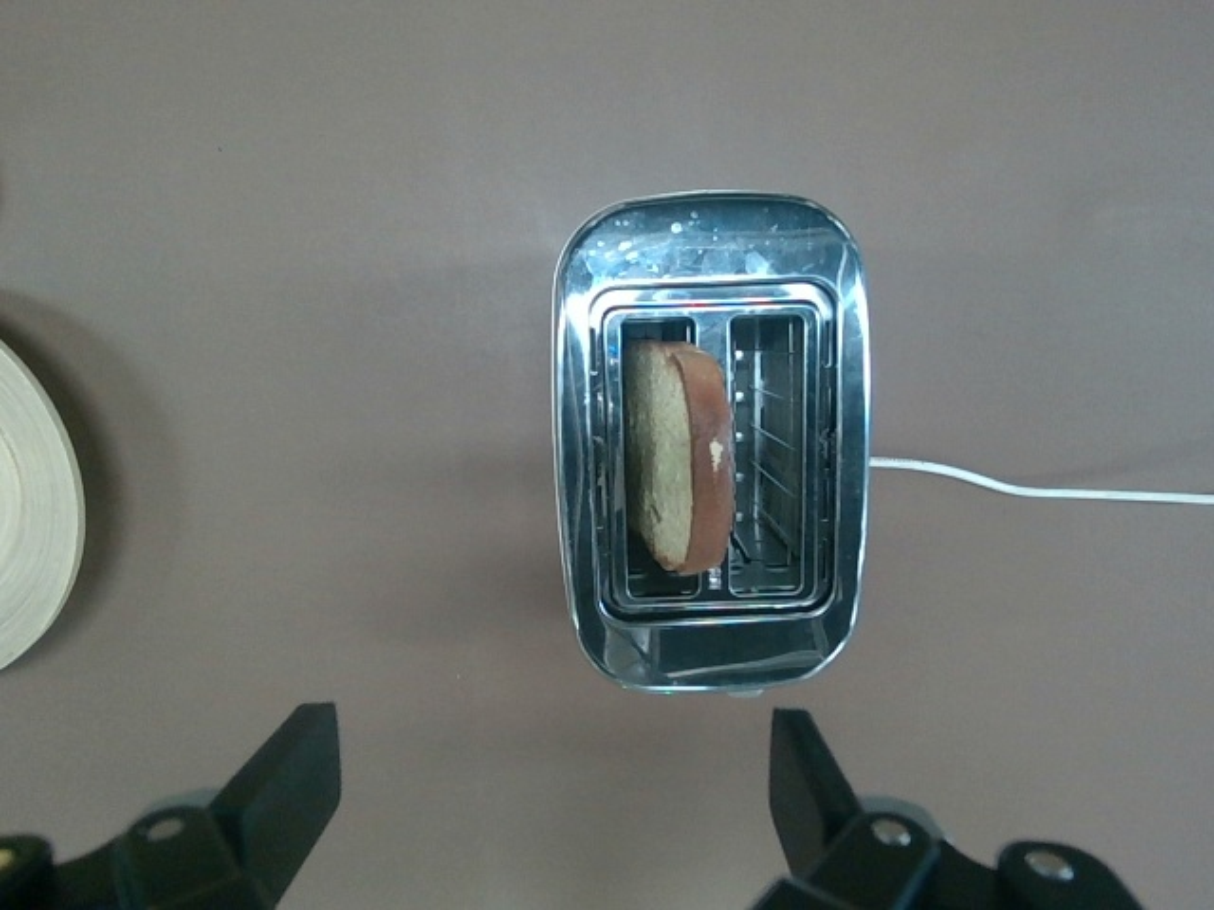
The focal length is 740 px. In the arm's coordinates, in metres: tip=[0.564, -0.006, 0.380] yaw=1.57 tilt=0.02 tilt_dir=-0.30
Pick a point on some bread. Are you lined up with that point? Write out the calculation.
Bread: pixel (680, 455)
Going straight down, the gripper lands at: (588, 524)
Error right in the picture ≈ 0.041 m
Error up in the picture ≈ 0.039 m
Picture right, in the arm's axes = (cos(yaw), sin(yaw)) = (cos(1.57), sin(1.57)) = (0.001, 1.000)
Picture up, in the arm's axes = (-sin(yaw), cos(yaw)) = (-1.000, 0.001)
Move = error right · picture right + error up · picture up = 0.041 · (0.001, 1.000) + 0.039 · (-1.000, 0.001) = (-0.039, 0.041) m
Goal = tip + move = (0.564, -0.006) + (-0.039, 0.041) = (0.525, 0.035) m
Length of the move = √((-0.039)² + 0.041²) = 0.057 m
Lined up (within 0.02 m)? 0.057 ≥ 0.02, so no
